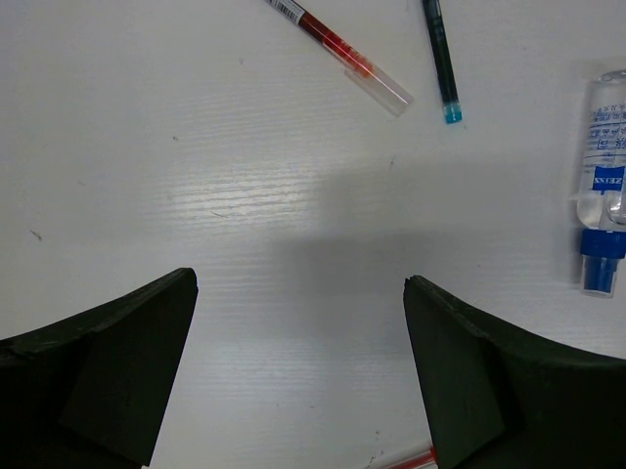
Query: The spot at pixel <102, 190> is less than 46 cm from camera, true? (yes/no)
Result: yes
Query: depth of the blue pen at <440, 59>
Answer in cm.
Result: about 23.1 cm
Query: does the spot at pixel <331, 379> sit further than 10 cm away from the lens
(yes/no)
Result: yes
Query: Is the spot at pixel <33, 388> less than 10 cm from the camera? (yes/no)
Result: yes
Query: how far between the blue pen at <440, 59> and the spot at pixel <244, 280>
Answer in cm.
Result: about 18.6 cm
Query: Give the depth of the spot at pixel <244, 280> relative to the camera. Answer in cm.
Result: about 25.5 cm
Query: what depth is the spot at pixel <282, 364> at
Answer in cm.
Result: about 26.0 cm
